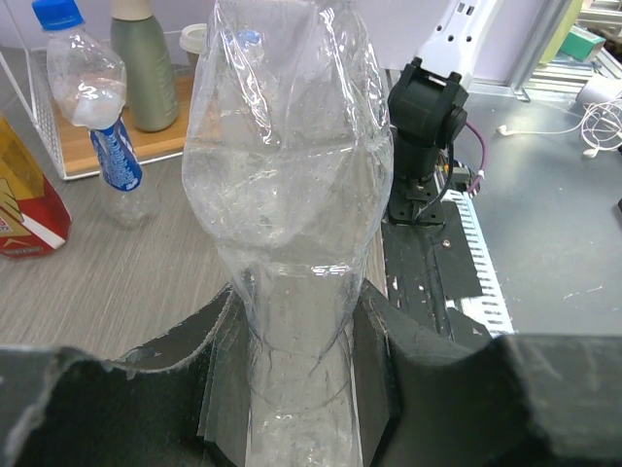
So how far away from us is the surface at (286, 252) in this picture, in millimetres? 88 millimetres
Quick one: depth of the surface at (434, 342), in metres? 0.080 metres
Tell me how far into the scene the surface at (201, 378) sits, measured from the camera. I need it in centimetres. 6.6 centimetres
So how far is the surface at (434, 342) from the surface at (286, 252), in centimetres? 3.8 centimetres
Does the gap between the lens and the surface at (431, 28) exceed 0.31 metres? yes
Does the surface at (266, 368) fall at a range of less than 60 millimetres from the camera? no
